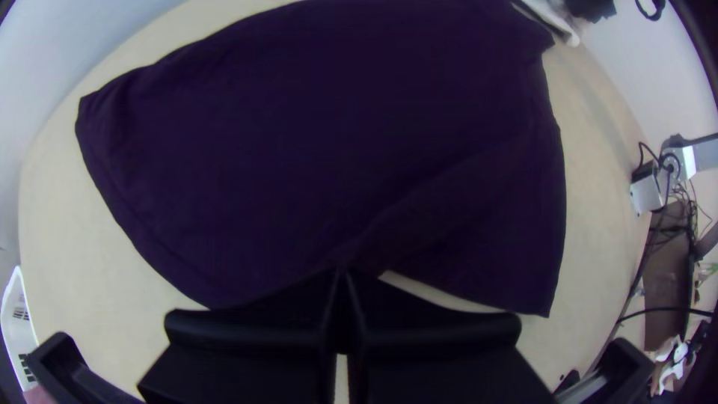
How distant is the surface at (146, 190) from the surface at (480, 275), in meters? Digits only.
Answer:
0.279
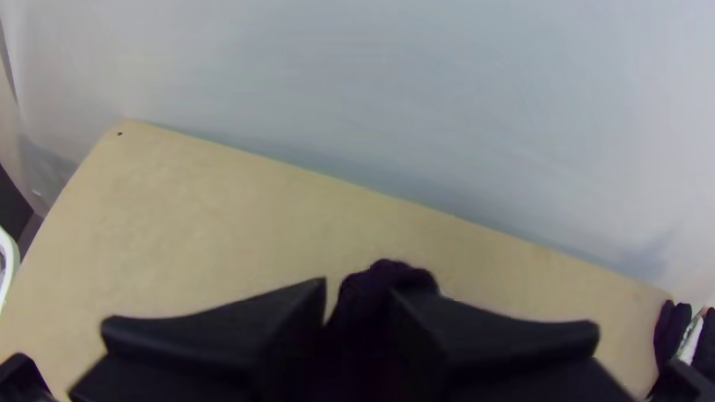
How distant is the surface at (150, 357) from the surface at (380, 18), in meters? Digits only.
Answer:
0.256
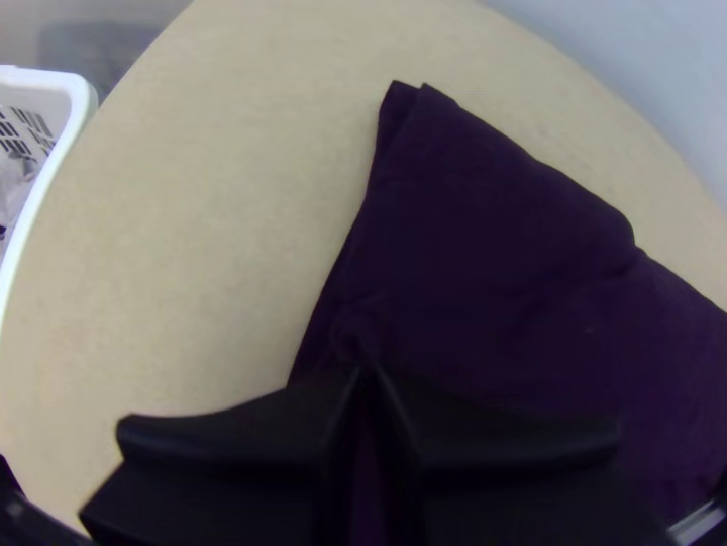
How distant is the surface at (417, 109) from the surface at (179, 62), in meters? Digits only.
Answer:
0.154
